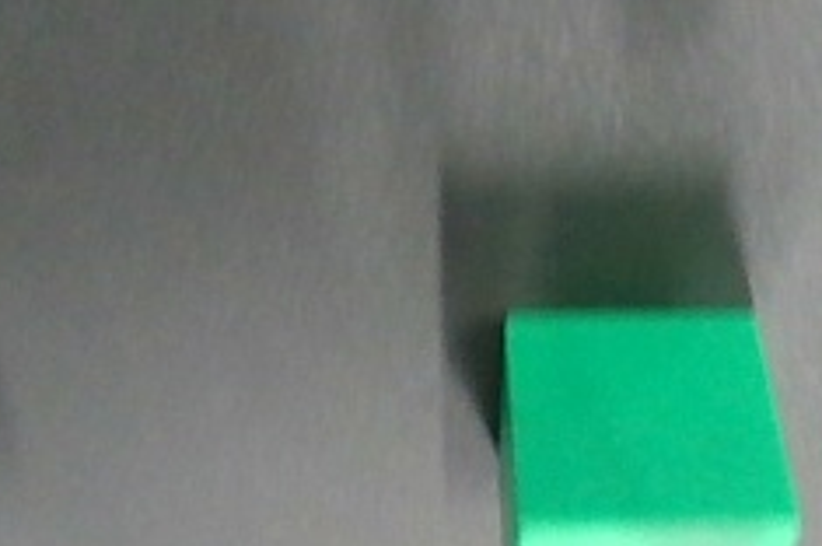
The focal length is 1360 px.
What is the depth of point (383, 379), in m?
0.198
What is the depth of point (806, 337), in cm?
19.6
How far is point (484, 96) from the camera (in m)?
0.161
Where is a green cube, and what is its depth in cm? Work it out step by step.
Pixel: (648, 467)
Opposite edges: (509, 490), (792, 486)
Apparent size = √((792 − 509)² + (490 − 486)²) = 283 px
Actual size ≈ 3.6 cm
Distance = focal length × actual size / apparent size = 1360 × 3.6 / 283 = 17.3 cm
